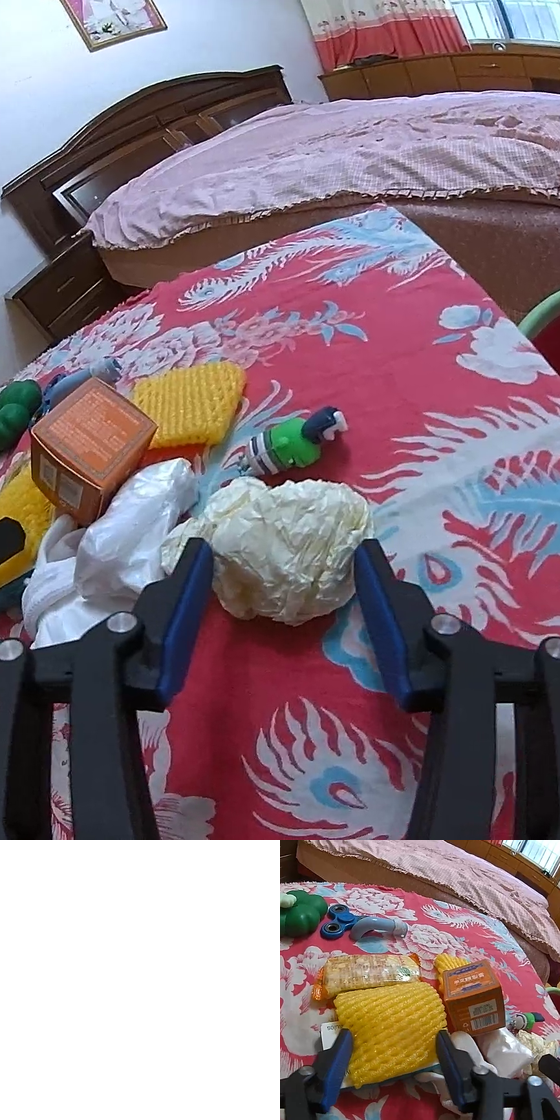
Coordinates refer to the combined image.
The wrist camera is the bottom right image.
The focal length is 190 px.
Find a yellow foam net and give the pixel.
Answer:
[390, 1020]

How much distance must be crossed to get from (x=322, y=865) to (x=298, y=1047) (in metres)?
1.34

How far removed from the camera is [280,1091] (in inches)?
2.19

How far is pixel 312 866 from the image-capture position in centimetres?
106.4

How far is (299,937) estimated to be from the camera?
0.615 feet

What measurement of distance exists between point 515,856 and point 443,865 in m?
2.47

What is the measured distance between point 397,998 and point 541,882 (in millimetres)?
3149

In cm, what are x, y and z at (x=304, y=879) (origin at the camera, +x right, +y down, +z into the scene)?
(-93.0, -85.9, 122.4)

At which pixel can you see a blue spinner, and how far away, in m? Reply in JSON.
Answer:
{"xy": [339, 923], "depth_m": 0.215}

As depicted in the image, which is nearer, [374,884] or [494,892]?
[494,892]

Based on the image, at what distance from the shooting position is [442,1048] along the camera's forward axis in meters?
0.10

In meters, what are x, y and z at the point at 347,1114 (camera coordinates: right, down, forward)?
(-0.048, 0.094, 0.102)

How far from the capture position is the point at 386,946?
226 millimetres

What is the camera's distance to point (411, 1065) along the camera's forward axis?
11.5 centimetres

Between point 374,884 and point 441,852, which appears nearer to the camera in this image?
point 374,884

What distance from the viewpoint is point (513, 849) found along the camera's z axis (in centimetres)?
246.4

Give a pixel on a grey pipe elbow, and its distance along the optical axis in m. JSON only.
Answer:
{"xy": [378, 928], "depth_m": 0.220}

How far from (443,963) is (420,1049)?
0.12m

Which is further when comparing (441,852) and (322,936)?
(441,852)

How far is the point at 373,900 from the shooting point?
11.53 inches

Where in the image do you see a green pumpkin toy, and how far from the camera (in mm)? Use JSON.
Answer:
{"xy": [290, 918], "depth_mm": 172}

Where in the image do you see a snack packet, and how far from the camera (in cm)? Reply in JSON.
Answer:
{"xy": [367, 974], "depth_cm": 16.2}
